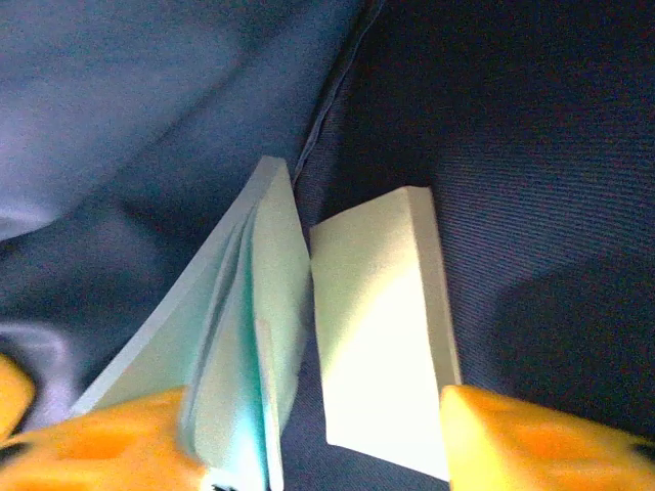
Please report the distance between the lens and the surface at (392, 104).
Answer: 12.1 centimeters
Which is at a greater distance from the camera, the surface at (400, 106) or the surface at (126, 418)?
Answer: The surface at (400, 106)
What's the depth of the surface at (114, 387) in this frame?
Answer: 7.5 centimeters
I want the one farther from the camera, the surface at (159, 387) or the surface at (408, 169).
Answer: The surface at (408, 169)
